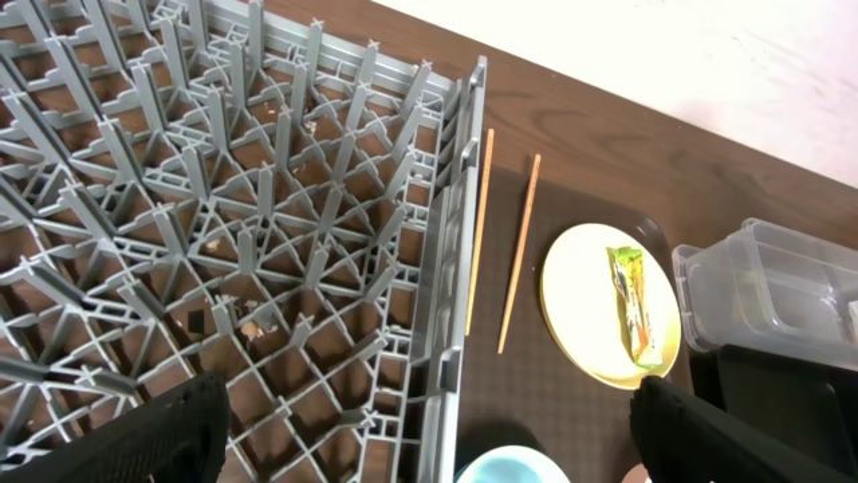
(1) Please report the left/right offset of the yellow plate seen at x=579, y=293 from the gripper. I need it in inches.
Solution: right by 6.4 inches
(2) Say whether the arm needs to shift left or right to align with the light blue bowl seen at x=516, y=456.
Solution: right
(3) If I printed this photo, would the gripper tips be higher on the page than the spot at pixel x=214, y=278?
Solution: no
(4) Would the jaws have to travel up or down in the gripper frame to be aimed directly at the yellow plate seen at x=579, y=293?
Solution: down
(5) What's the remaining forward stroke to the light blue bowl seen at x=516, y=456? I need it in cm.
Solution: 17.0 centimetres
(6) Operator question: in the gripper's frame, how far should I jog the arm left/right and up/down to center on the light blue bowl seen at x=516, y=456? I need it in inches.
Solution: right by 2.7 inches, then down by 9.5 inches
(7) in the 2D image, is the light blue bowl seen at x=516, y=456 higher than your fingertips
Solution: no
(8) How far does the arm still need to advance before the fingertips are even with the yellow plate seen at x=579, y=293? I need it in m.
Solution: 0.339 metres
